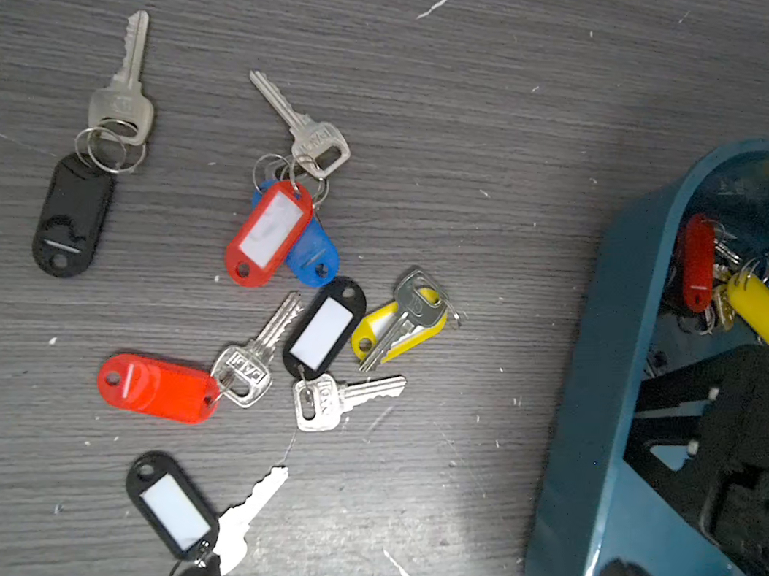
Prompt: Please determine how far apart the red-tagged key at 274,227 and the yellow tag at 377,321 are.
Response: 6.1 centimetres.

Prompt: Roughly how long would you say the black tag at 79,187 is?
Response: 4.5 centimetres.

Prompt: Tell me the distance from the viewpoint to the black tag at 79,187.
Response: 20.0 centimetres.

Prompt: Camera distance of the red-tagged key at 274,227?
Response: 21.1 centimetres.

